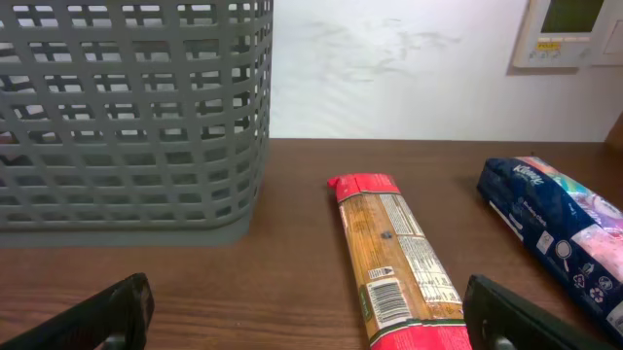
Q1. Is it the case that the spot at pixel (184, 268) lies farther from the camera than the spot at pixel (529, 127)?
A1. No

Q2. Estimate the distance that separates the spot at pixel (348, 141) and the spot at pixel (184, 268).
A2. ~39 centimetres

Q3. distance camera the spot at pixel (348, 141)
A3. Roughly 62 centimetres.

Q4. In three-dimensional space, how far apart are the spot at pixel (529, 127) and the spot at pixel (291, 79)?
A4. They're about 47 centimetres apart.

